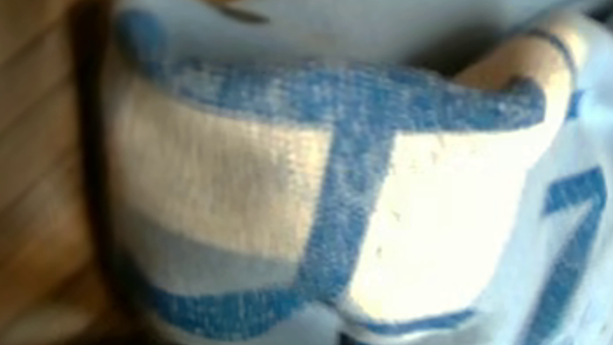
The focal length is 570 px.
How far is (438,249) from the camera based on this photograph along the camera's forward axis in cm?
9.1

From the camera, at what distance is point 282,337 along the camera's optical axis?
0.08m

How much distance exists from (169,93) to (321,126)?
0.063 feet

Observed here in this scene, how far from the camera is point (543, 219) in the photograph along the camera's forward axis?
0.12 m

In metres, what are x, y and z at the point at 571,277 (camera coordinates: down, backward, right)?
(0.023, -0.131, 0.059)

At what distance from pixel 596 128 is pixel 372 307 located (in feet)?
0.24

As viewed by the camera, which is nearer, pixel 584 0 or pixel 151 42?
pixel 151 42

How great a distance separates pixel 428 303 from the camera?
9.5cm

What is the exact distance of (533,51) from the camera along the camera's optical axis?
101 millimetres

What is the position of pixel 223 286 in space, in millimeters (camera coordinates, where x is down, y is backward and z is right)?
(15, -77, -11)

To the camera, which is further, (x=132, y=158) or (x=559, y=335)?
(x=559, y=335)

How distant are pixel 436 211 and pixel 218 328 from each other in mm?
37

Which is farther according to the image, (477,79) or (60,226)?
(477,79)

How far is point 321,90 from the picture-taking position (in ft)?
0.23

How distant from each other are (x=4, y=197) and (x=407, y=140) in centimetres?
5.3

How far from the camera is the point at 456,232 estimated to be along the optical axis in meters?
0.09

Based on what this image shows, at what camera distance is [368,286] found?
0.280 feet

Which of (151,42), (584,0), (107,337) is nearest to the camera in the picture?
(151,42)

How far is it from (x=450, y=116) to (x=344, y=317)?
0.03 m

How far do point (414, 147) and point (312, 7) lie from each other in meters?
0.03

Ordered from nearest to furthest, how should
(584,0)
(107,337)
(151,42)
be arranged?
(151,42)
(107,337)
(584,0)

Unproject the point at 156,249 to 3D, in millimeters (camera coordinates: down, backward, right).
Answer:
(10, -75, -20)

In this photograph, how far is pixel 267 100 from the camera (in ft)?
0.22
